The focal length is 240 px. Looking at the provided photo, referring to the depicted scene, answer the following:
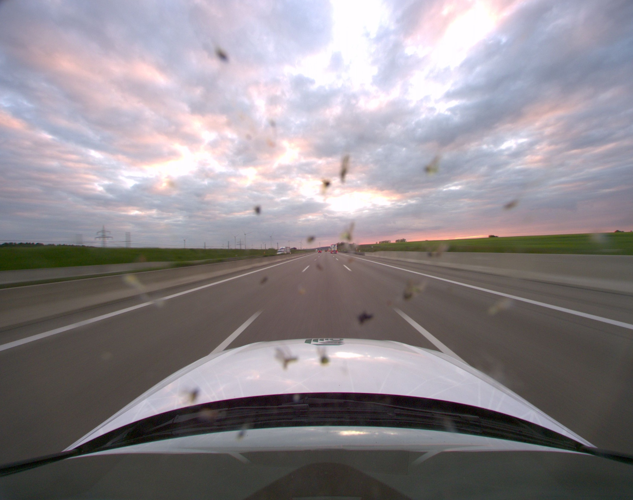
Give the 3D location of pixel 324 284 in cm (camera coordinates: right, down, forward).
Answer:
(14, 152, 1014)

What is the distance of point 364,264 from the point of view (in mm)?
22440

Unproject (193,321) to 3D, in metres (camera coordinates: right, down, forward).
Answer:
(-2.71, 1.53, 5.02)

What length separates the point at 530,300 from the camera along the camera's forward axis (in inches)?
255

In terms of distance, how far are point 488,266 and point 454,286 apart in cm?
657

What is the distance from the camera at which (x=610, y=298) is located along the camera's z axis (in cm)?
649

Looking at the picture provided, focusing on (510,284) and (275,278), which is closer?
(510,284)

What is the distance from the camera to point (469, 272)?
553 inches

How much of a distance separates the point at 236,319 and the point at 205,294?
3794 millimetres

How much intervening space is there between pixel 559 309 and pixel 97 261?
41964mm

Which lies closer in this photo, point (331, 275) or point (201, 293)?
point (201, 293)

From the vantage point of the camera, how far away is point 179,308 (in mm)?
6195

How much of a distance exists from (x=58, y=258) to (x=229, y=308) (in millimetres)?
33393

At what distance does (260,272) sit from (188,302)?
30.3 ft

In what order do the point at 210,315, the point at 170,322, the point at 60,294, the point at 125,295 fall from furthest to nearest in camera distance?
the point at 125,295
the point at 60,294
the point at 210,315
the point at 170,322

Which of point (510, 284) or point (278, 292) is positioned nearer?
point (278, 292)

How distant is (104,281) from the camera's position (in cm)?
710

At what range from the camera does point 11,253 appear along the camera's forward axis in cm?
2302

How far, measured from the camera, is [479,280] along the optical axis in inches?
418

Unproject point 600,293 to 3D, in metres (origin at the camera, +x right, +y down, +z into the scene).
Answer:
(8.60, 1.35, 7.28)

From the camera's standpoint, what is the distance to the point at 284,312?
5.65 metres

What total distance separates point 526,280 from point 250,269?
1692 cm

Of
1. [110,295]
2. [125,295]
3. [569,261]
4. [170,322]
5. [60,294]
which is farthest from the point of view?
[569,261]
